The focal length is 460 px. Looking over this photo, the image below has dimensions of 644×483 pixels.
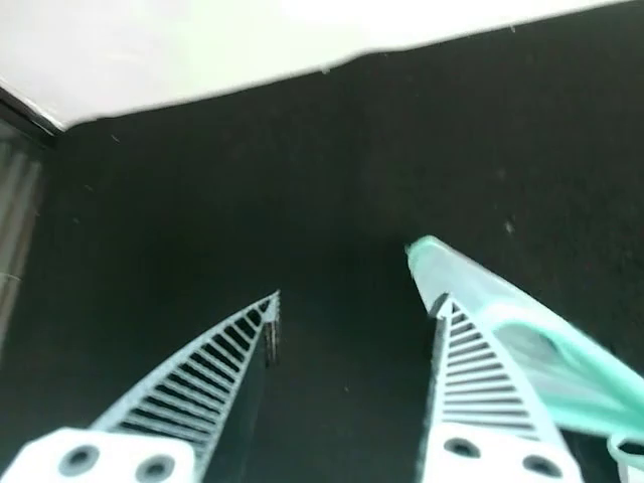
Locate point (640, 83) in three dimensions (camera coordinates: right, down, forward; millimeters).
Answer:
(246, -114, 341)

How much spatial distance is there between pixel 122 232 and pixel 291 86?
0.702ft

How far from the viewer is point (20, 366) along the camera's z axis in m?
0.427

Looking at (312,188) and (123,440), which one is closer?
(123,440)

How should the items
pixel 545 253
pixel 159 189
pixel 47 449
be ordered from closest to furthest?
pixel 47 449 → pixel 545 253 → pixel 159 189

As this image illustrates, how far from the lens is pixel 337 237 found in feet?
1.239

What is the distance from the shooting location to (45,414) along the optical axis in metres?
0.405

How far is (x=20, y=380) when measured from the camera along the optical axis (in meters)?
0.423

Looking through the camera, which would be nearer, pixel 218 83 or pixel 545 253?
pixel 545 253

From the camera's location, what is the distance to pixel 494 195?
350 millimetres

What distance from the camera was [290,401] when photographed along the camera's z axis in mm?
349

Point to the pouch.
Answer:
(523,332)

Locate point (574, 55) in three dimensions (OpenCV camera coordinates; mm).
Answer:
(208, -142, 362)

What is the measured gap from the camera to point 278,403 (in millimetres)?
352

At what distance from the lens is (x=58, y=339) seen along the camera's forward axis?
1.392ft

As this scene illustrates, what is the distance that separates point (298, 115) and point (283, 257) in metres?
0.135

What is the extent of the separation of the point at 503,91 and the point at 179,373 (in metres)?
0.361

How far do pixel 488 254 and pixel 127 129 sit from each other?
0.370 m
